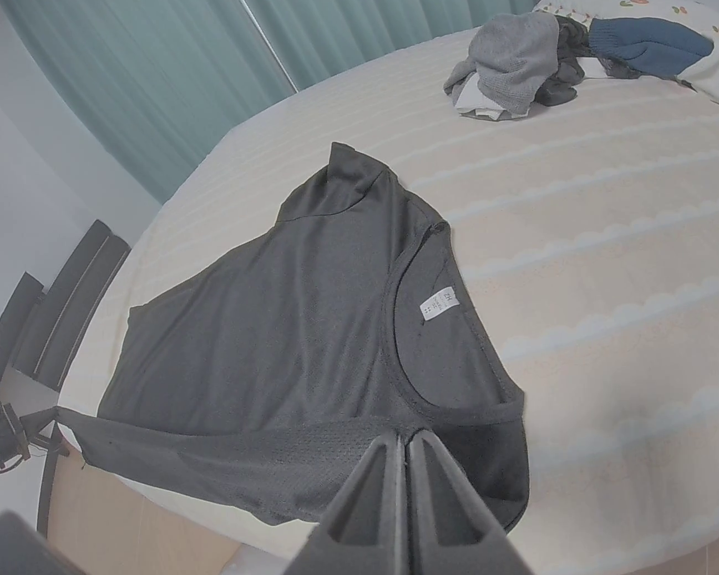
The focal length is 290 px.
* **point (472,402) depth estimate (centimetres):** 17.5
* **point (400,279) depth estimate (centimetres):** 26.4
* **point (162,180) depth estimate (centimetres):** 206.7
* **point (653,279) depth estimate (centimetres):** 15.0
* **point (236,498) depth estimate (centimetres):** 18.4
